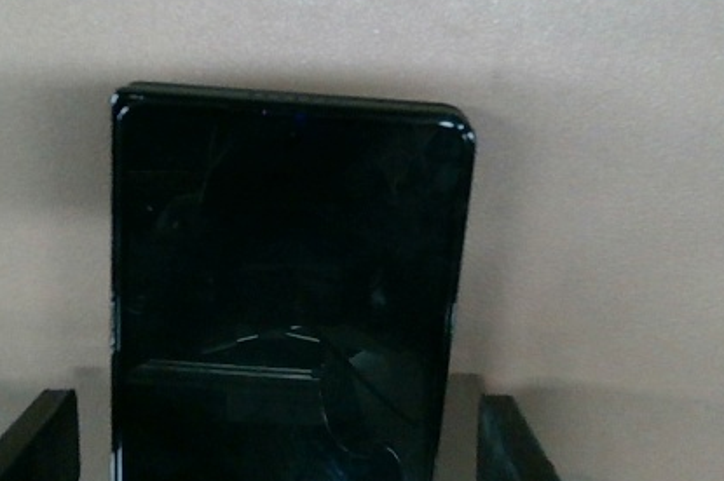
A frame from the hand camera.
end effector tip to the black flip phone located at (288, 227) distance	0.059 metres
